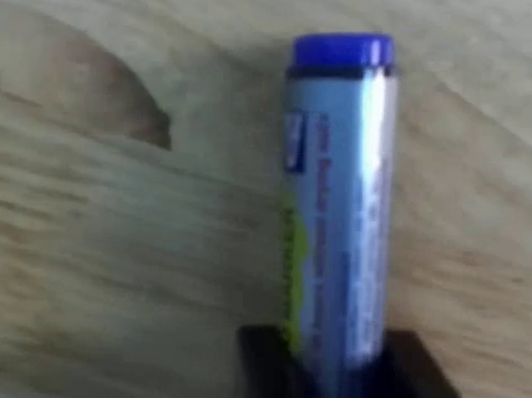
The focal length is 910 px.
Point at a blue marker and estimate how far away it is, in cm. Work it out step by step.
Position in the image: (344, 208)
Endpoints: (288, 275), (383, 279)
Size in pixels = √((383 - 288)² + (279 - 275)²) = 95 px
Real size ≈ 1.6 cm
Distance = focal length × real size / size in pixels = 910 × 1.6 / 95 = 15.3 cm
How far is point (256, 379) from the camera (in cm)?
14.6
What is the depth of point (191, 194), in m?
0.168
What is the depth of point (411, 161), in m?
0.167
